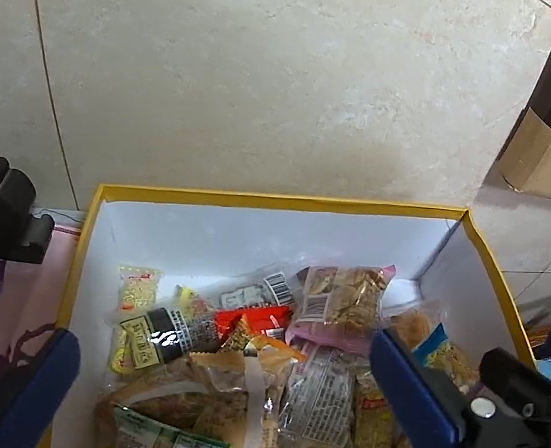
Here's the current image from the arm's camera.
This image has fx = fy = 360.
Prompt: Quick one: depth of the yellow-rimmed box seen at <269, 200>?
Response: about 27.1 centimetres

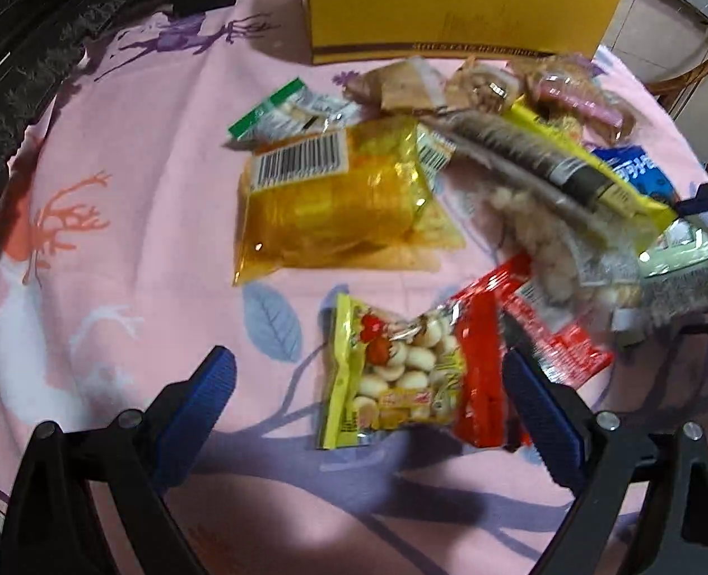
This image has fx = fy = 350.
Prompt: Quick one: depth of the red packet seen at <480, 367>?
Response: about 13.6 centimetres

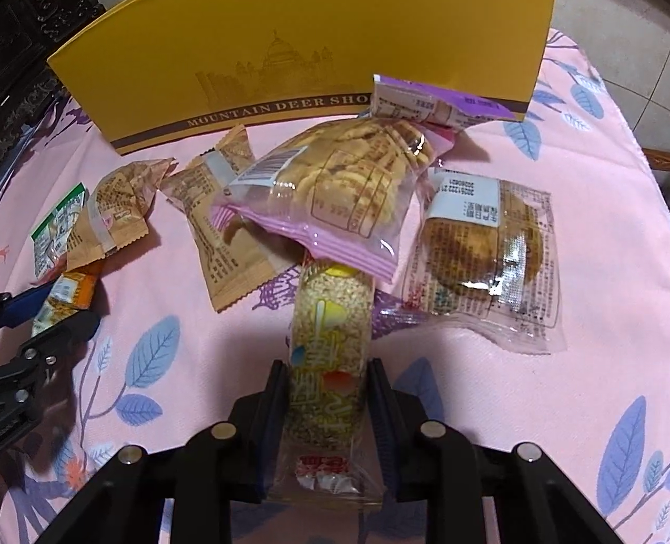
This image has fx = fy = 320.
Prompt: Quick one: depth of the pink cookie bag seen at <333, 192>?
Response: about 10.7 centimetres

